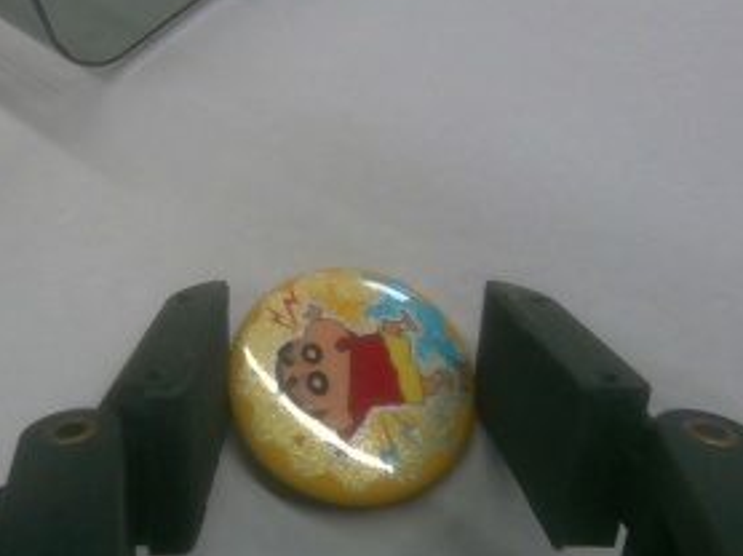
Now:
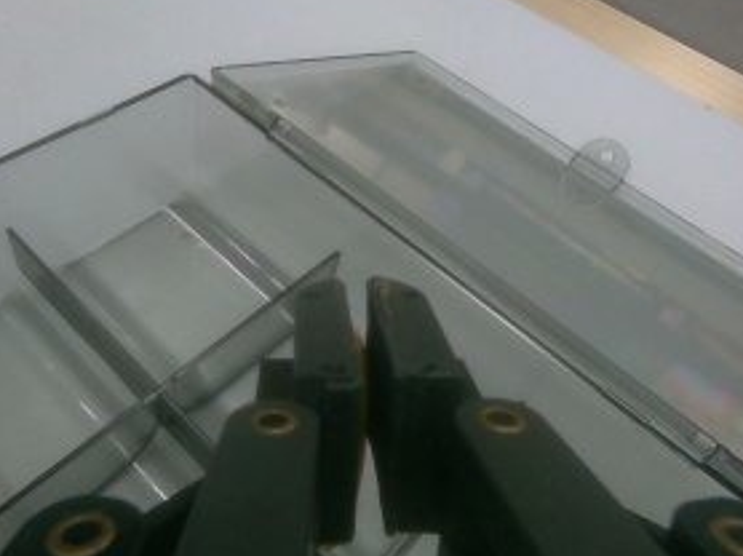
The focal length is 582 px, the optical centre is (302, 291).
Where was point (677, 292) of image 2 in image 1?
out of view
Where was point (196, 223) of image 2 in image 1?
out of view
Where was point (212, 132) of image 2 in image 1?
out of view
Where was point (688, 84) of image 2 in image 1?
out of view
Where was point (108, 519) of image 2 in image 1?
on the gripper
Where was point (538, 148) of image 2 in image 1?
out of view
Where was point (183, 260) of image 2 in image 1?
out of view
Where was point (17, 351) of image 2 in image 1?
out of view
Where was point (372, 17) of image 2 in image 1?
out of view
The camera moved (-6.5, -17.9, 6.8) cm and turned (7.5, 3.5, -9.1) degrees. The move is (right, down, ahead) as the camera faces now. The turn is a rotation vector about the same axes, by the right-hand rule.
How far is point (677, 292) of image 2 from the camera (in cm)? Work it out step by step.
Match in image 1: out of view, so can't triangulate
Depth by eye: about 19.6 cm
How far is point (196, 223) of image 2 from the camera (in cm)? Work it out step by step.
Match in image 1: out of view, so can't triangulate
Depth by eye: about 18.3 cm
